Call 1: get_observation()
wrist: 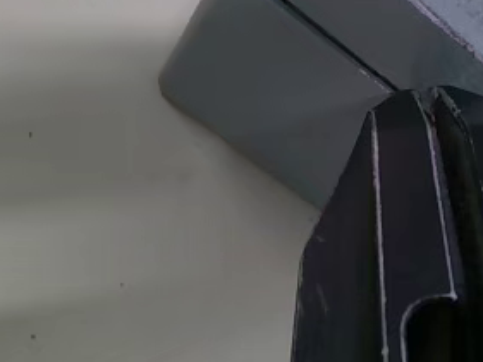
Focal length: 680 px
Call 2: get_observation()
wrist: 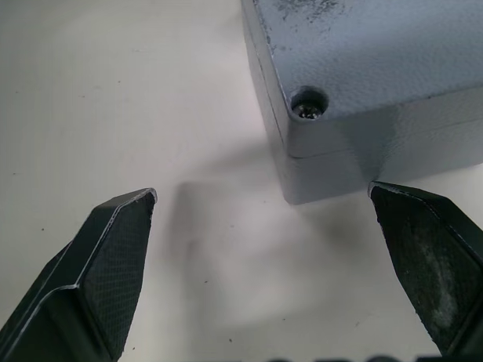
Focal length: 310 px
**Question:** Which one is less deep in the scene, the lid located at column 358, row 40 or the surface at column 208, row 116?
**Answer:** lid located at column 358, row 40

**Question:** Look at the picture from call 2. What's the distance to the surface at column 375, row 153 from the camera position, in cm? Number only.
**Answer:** 8.1

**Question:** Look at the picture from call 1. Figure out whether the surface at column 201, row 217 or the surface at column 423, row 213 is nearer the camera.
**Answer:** surface at column 423, row 213

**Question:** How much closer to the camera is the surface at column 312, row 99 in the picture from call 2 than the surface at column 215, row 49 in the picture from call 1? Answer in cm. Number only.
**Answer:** 5.0

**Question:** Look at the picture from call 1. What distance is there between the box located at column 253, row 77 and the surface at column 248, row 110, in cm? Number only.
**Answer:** 0.8

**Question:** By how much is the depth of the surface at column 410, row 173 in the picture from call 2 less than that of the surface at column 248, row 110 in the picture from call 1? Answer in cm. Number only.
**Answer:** 2.1

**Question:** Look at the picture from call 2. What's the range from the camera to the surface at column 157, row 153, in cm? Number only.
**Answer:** 12.7

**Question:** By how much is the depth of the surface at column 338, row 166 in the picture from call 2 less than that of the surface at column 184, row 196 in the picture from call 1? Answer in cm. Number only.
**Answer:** 4.7

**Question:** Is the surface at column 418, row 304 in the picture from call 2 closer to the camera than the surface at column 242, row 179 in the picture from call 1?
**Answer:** yes

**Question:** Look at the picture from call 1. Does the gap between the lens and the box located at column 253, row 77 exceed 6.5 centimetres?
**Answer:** yes

